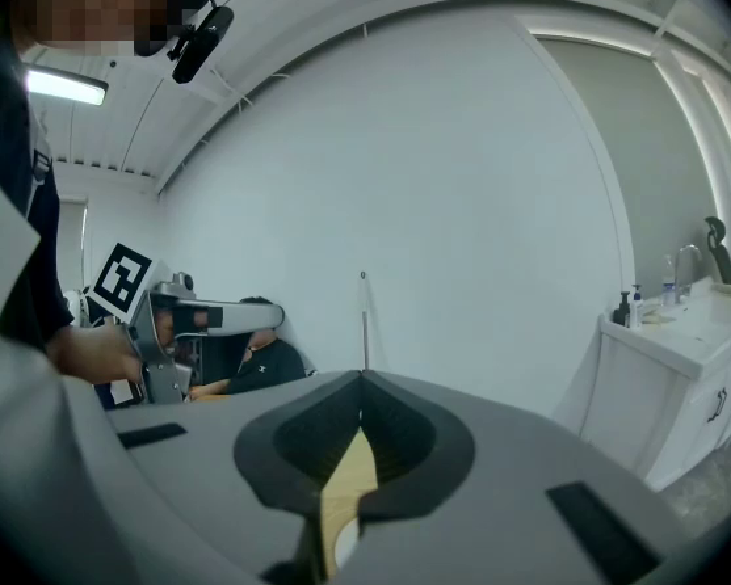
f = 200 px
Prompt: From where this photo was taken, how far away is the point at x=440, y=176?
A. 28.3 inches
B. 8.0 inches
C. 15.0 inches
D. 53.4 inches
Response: A. 28.3 inches

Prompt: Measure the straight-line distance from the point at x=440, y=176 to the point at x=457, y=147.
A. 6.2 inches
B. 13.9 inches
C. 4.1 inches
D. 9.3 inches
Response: A. 6.2 inches

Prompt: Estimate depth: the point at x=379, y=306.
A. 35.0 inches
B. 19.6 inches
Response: A. 35.0 inches

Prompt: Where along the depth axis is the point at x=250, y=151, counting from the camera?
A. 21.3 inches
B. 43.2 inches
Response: B. 43.2 inches

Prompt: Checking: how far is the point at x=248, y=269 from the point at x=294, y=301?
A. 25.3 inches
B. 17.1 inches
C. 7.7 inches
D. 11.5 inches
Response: B. 17.1 inches

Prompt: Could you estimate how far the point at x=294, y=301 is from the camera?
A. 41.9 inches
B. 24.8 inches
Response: A. 41.9 inches

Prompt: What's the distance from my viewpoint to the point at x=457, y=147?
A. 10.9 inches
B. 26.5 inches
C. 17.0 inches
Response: B. 26.5 inches

